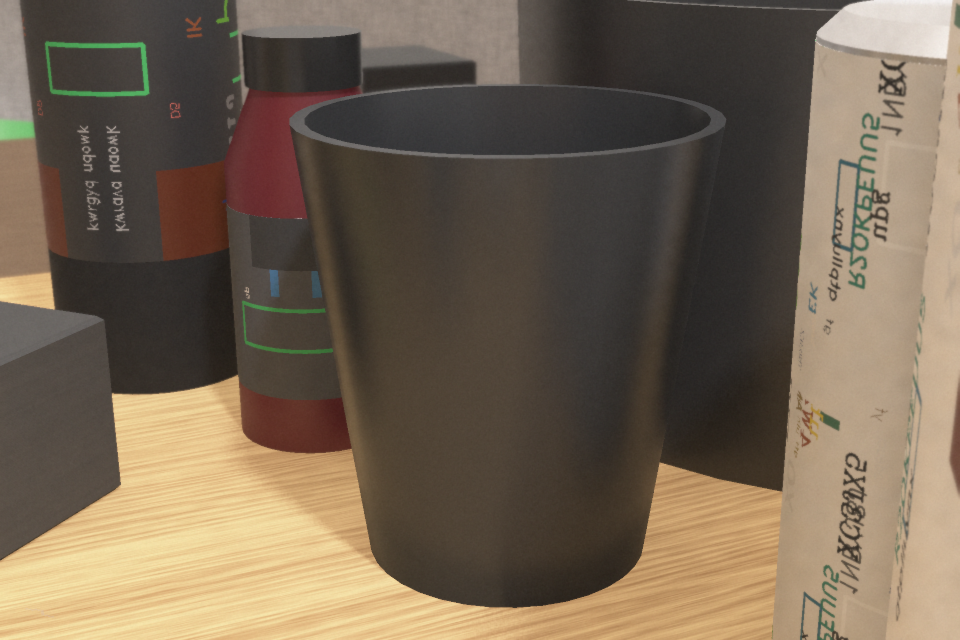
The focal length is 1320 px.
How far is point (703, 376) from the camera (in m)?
0.323
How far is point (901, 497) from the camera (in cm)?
19.6
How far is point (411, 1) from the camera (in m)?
4.027
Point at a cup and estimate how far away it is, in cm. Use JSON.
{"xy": [507, 320], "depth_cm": 24.2}
